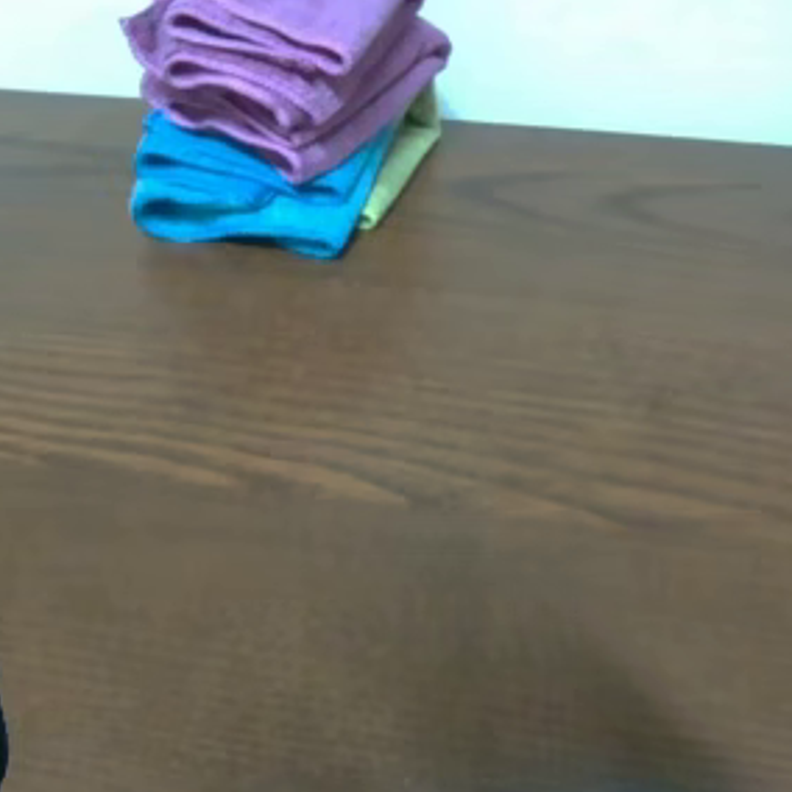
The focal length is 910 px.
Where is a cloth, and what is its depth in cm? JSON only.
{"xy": [210, 193], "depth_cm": 45.3}
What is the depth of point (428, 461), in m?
0.35
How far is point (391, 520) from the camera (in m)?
0.32
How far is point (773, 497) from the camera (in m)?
0.34
